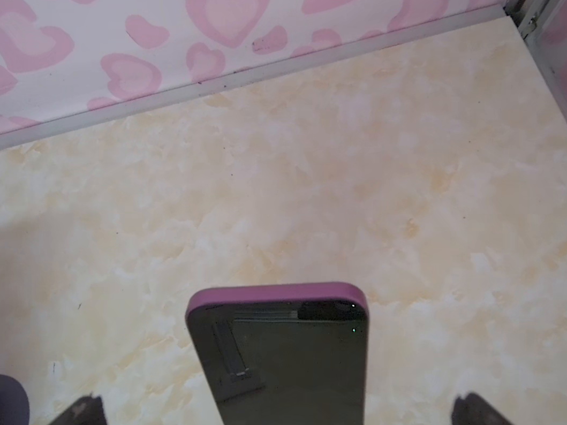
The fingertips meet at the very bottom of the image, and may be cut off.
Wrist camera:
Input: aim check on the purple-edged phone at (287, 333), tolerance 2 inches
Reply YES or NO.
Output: YES.
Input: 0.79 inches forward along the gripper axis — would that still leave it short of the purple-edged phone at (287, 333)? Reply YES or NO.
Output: YES.
